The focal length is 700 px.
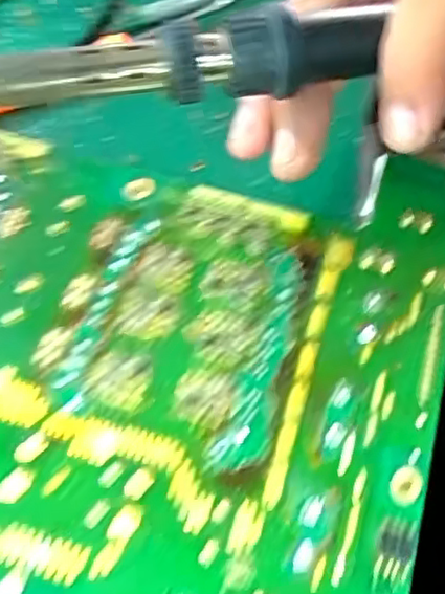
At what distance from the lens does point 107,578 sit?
0.169m

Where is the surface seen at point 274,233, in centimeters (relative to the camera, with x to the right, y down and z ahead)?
(1.6, -2.0, 21.3)

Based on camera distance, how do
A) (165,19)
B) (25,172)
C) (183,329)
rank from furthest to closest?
(165,19) > (25,172) > (183,329)

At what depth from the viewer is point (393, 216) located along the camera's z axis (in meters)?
0.216

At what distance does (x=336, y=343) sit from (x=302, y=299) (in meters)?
0.016

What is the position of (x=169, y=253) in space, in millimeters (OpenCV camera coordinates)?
(-16, -13, 209)

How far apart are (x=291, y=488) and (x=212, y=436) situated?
0.079 ft

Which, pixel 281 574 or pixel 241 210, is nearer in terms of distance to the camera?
pixel 281 574

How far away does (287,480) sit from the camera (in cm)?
18.2

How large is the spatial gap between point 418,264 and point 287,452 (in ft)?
0.227

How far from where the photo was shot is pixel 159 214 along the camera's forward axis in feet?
0.707

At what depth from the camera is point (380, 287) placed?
0.205 m

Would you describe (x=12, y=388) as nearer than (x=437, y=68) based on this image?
No

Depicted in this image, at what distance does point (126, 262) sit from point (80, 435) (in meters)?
0.052

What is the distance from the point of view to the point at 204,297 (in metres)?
0.203

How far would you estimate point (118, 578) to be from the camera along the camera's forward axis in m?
0.169

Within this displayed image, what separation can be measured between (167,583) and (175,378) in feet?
0.165

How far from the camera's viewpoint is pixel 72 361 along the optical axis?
194 mm

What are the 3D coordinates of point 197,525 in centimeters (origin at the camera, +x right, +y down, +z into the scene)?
(-0.6, 5.5, 17.5)

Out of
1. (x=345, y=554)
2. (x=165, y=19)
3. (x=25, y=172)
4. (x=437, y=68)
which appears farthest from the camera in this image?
(x=165, y=19)

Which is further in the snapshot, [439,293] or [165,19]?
[165,19]

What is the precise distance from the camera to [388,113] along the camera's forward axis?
0.165 meters

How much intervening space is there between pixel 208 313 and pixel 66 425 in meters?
0.049
